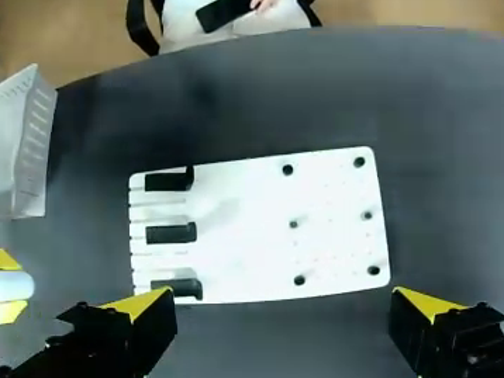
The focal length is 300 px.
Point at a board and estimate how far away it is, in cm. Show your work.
Location: (269, 215)
Opposite edges: (248, 160), (264, 301)
Size in the image = √((264 − 248)² + (301 − 160)²) = 142 px
Real size ≈ 15.8 cm
Distance = focal length × real size / size in the image = 300 × 15.8 / 142 = 33.4 cm
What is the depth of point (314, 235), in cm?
31.8
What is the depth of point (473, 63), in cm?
36.5
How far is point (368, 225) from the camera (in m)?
0.318
